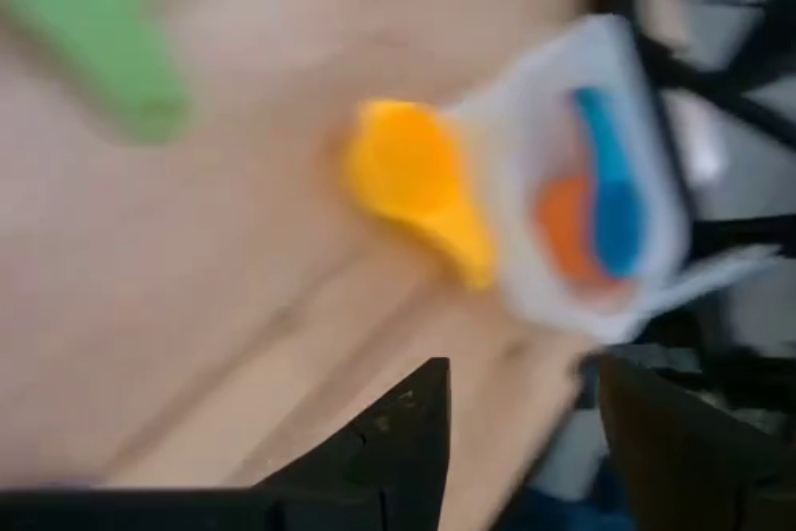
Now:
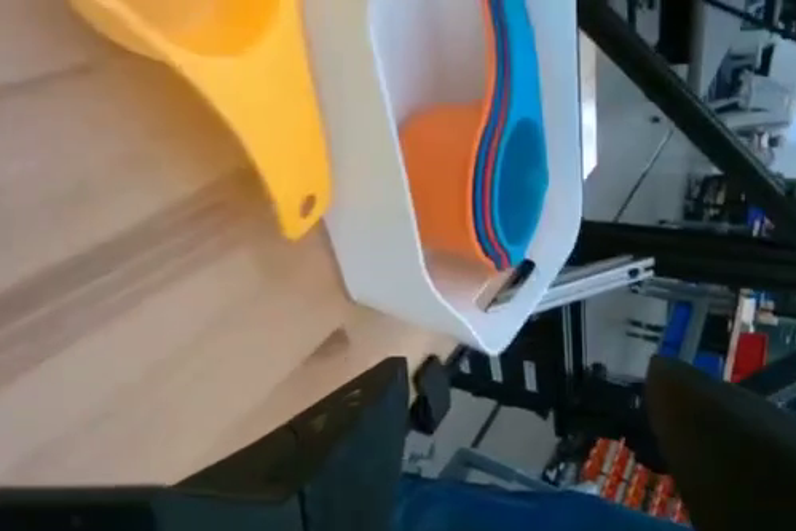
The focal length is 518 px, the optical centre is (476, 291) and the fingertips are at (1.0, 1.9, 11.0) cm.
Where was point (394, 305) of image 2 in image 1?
[547, 321]
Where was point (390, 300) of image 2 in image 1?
[547, 317]
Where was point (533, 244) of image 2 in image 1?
[639, 261]
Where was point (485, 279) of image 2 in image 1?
[612, 292]
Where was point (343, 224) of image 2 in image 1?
[509, 276]
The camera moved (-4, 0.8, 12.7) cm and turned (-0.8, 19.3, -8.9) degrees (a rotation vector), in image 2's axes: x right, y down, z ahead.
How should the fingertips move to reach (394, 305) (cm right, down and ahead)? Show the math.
Match in image 1: (547, 321)
Lens distortion: small
Corrected for the turn = (547, 321) rotated by (0.8, -19.3, 8.9) degrees = (366, 311)
Parallax in x = 366 - 394 = -28 px
Pixels from centre = 366 - 476 = -110 px
Depth = (focal length * move right - pixels from centre * move ahead) / parallax = (518 * (-4) - (-110) * 12.7) / (-28) = (-2072 - (-1397)) / (-28) = -675 / (-28) = 24.1 cm
Right of the camera = (x - centre x) * depth / focal length = (394 - 476) * 24.1 / 518 = -3.8 cm
Down from the camera = (y - centre y) * depth / focal length = (305 - 291) * 24.1 / 518 = 0.7 cm
Offset = (right, down, depth) - fingertips = (-3.8, 0.7, 24.1) - (1.0, 1.9, 11.0) = (-4.8, -1.2, 13.1) cm
If I closed now, would that point be between the fingertips? no
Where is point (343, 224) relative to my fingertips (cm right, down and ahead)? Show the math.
Match in image 1: (509, 276)
Lens distortion: small
Corrected for the turn = (509, 276) rotated by (0.8, -19.3, 8.9) degrees = (334, 260)
Parallax in y = 260 - 224 = 36 px
Pixels from centre = 260 - 291 = -31 px
Depth = (focal length * move down - pixels from centre * move ahead) / parallax = (518 * 0.8 - (-31) * 12.7) / 36 = (414.4 - (-393.7)) / 36 = 808.1 / 36 = 22.4 cm
Right of the camera = (x - centre x) * depth / focal length = (343 - 476) * 22.4 / 518 = -5.8 cm
Down from the camera = (y - centre y) * depth / focal length = (224 - 291) * 22.4 / 518 = -2.9 cm
Offset = (right, down, depth) - fingertips = (-5.8, -2.9, 22.4) - (1.0, 1.9, 11.0) = (-6.8, -4.8, 11.4) cm
If I closed now, would that point be between the fingertips? no
